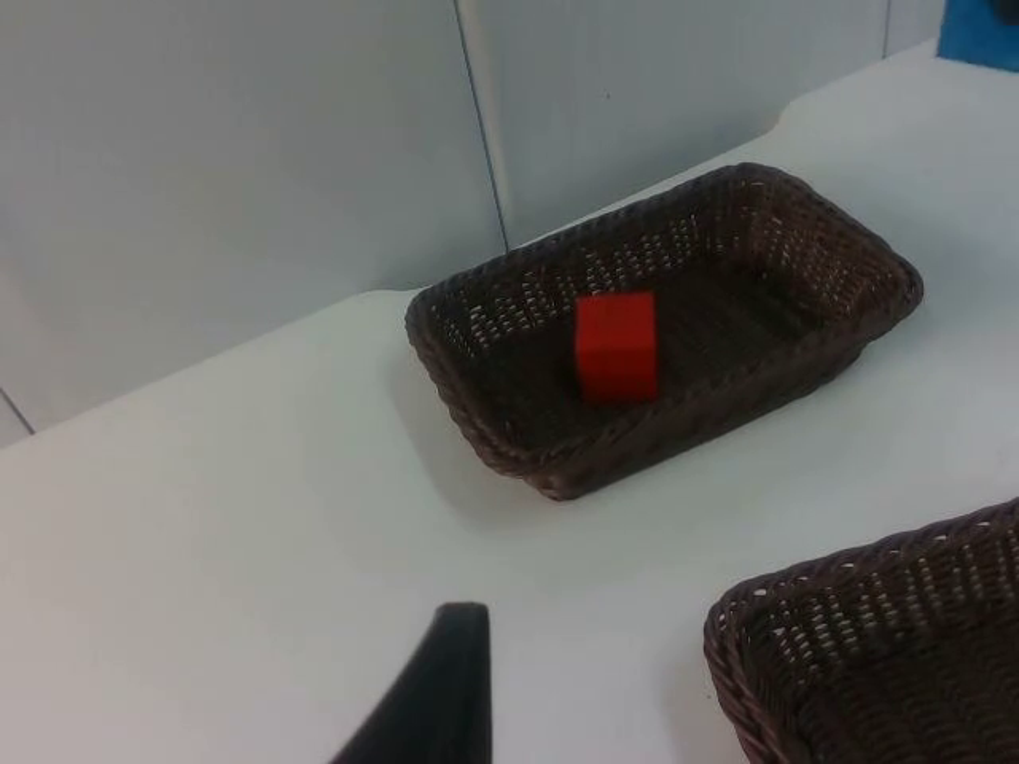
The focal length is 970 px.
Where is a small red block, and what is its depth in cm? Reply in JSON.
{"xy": [616, 343], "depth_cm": 59.7}
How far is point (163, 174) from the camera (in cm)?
66.0
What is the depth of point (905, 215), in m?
0.75
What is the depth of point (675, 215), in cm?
69.6
